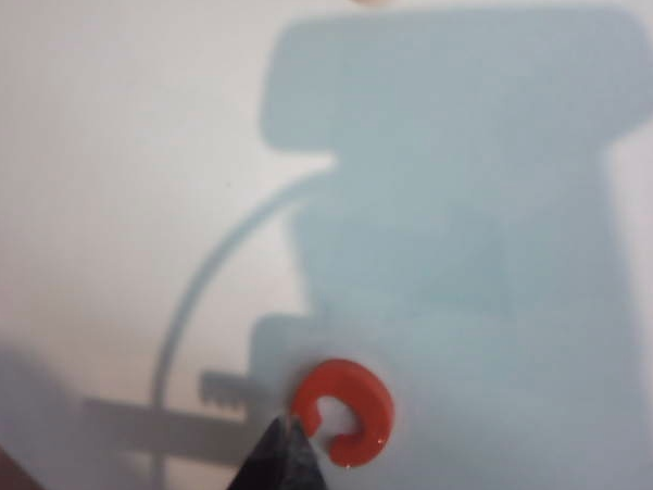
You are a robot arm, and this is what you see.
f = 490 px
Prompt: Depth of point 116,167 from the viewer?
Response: 127mm.

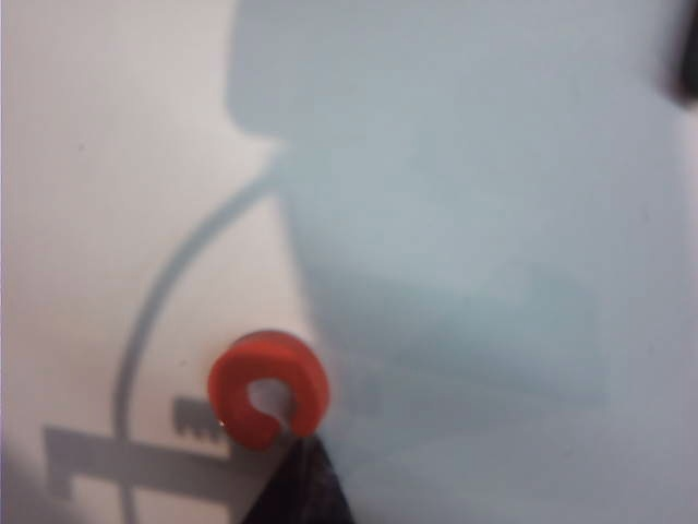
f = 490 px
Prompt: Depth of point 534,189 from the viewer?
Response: 82mm.

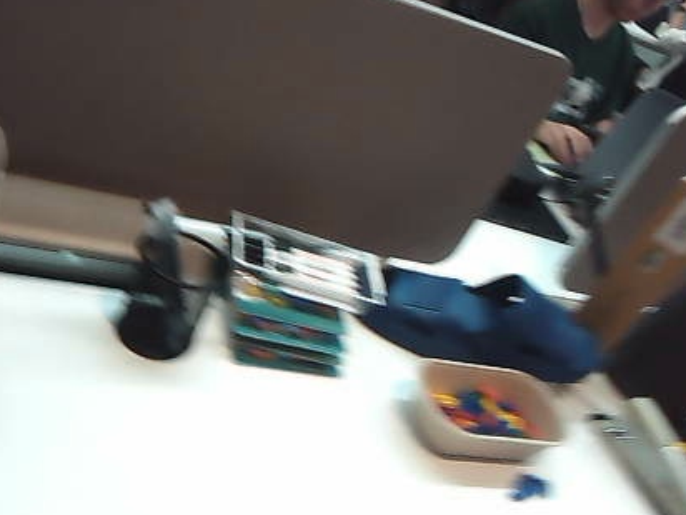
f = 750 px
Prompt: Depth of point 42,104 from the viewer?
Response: 756mm.

